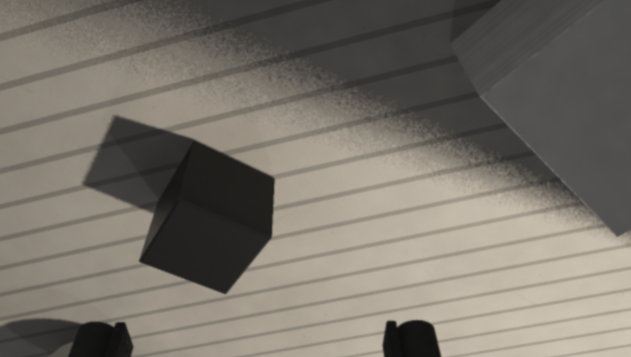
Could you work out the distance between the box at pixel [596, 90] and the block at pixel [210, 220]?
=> 0.177 m.
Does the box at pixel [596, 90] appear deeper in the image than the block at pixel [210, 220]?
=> No.
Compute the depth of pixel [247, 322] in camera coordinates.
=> 0.383 m.
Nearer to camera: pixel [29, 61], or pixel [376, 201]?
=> Pixel [29, 61].
